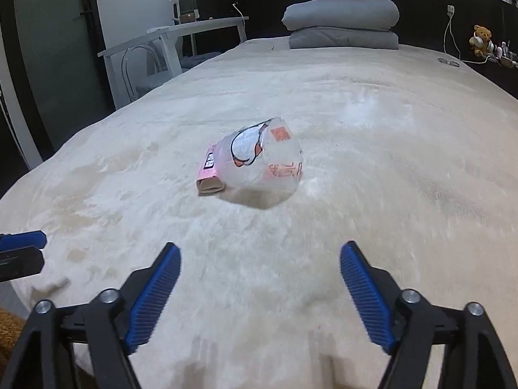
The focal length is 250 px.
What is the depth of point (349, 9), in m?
1.096
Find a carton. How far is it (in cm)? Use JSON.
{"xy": [209, 173], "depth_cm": 28.5}
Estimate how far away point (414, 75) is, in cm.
57.9
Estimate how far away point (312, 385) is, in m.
0.128
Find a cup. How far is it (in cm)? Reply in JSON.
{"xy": [262, 167], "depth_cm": 22.9}
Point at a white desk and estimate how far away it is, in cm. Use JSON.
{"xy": [170, 55], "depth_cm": 106.5}
